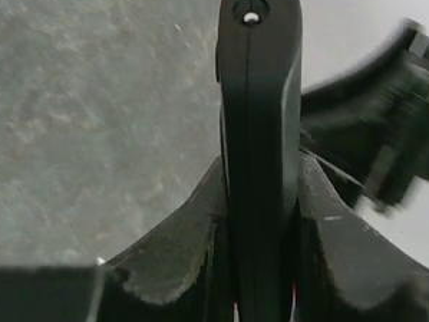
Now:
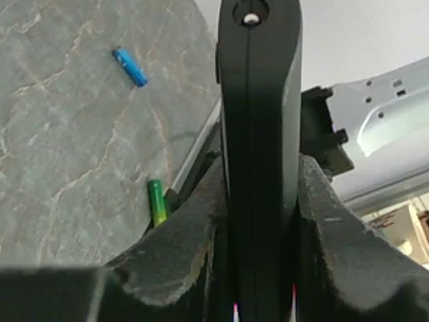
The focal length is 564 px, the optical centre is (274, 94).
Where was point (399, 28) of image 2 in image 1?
out of view
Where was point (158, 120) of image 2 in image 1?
hidden
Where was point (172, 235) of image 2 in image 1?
on the gripper
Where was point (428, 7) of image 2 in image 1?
out of view
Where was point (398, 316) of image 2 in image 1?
on the gripper
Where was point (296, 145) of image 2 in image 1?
on the gripper
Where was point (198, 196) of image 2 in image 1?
on the gripper
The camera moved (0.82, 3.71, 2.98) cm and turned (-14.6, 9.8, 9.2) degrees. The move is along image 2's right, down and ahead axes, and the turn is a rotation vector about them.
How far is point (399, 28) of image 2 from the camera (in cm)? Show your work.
In image 1: out of view, so can't triangulate
Depth by eye ≈ 81.3 cm
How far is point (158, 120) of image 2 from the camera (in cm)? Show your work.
In image 1: hidden, so can't triangulate
Depth by eye ≈ 53.5 cm
